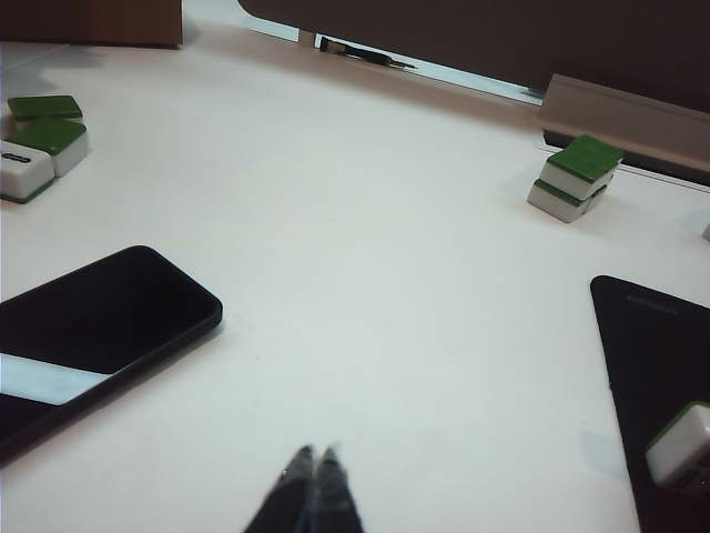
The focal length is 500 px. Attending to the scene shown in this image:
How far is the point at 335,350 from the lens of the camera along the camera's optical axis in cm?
27.9

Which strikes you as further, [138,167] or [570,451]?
[138,167]

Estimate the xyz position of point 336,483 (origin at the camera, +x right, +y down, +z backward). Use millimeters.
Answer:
(-12, 94, -220)

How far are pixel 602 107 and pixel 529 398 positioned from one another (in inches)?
19.70

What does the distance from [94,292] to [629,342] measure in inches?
12.68

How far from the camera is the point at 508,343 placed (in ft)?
1.017

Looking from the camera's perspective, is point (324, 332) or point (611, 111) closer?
point (324, 332)

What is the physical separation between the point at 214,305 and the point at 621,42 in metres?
0.588

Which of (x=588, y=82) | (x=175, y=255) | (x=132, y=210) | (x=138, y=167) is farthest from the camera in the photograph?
(x=588, y=82)

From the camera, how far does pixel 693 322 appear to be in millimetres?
361

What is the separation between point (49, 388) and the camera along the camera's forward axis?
0.219 metres

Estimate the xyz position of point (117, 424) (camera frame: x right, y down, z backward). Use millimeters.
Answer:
(-108, 69, -222)

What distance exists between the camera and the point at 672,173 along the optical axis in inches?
23.51

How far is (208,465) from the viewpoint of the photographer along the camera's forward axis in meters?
0.215

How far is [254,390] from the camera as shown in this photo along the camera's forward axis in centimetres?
24.9

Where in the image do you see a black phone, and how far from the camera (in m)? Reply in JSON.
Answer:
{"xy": [89, 333], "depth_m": 0.245}

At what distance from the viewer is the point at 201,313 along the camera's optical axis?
0.266 m

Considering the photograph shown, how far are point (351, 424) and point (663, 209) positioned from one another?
0.429 m
